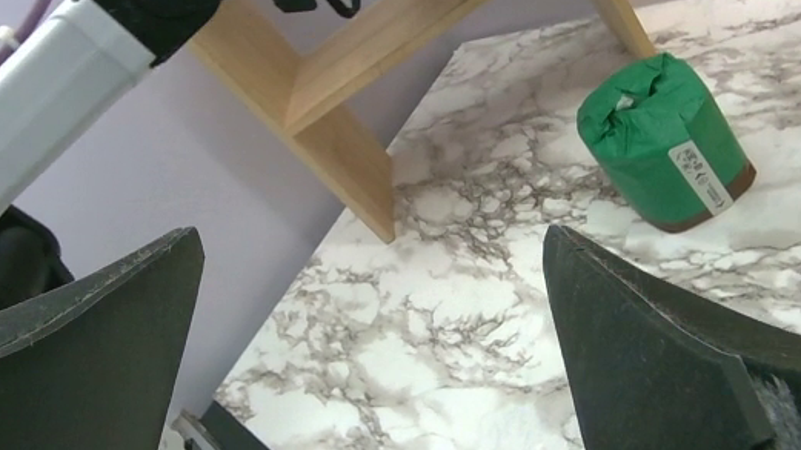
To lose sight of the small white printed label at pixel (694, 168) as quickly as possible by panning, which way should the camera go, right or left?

left

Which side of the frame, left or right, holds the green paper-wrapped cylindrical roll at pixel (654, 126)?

right

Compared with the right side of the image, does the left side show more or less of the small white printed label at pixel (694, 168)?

less

